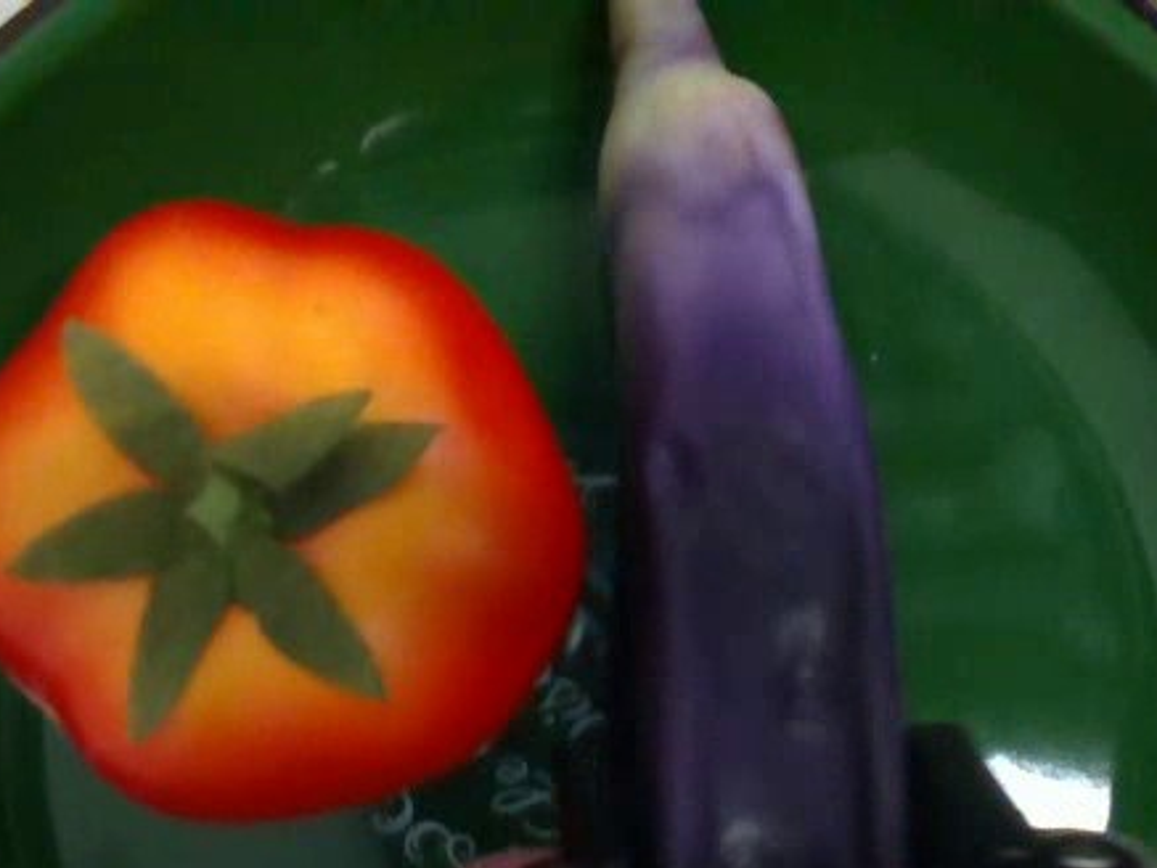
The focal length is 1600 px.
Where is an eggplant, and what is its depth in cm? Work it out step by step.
Location: (750, 530)
Edges: (628, 539), (879, 525)
Size in pixels = sqrt((879 - 628)^2 + (539 - 525)^2) = 251 px
True size: about 2.7 cm
Distance = focal length * true size / size in pixels = 1600 * 2.7 / 251 = 17.2 cm
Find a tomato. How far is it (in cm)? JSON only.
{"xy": [255, 541], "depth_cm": 16.8}
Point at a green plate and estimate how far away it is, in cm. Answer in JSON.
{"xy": [1155, 504], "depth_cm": 21.2}
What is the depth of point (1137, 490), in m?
0.213
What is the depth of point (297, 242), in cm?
17.8
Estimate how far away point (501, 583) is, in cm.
17.3
